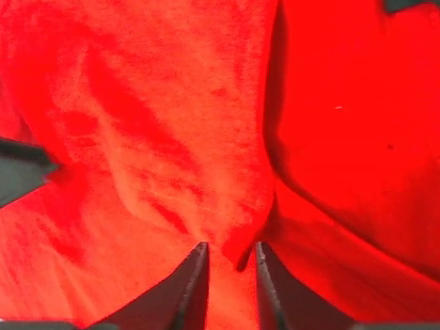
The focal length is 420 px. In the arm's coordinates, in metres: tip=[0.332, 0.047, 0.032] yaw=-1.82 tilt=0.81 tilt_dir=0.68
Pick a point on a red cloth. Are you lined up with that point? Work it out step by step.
Red cloth: at (139, 96)
Spot straight below the gripper: (248, 240)
Offset right in the image: about -0.060 m
Offset up in the image: about 0.046 m
Image right, in the arm's axes = (cos(yaw), sin(yaw)) = (cos(-1.82), sin(-1.82)) = (-0.247, -0.969)
Image up, in the arm's axes = (-sin(yaw), cos(yaw)) = (0.969, -0.247)
Move = offset right * image right + offset up * image up = -0.060 * (-0.247, -0.969) + 0.046 * (0.969, -0.247) = (0.059, 0.047) m
New position = tip + move = (0.332, 0.047) + (0.059, 0.047) = (0.391, 0.094) m
Distance to move = sqrt(0.059^2 + 0.047^2) = 0.075 m
Lined up (within 0.02 m)? 0.075 >= 0.02, so no
